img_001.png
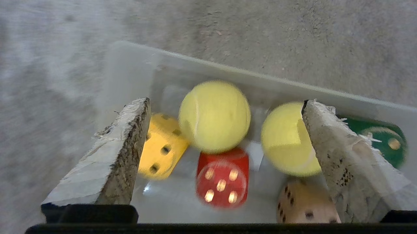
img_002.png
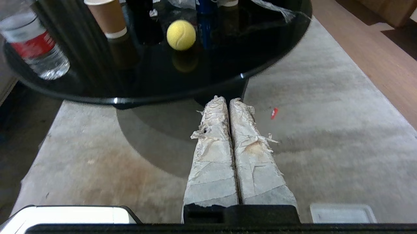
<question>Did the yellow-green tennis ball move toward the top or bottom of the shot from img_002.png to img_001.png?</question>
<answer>Bottom</answer>
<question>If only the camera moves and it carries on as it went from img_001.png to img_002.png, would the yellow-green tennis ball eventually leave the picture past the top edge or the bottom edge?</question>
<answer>The top edge</answer>
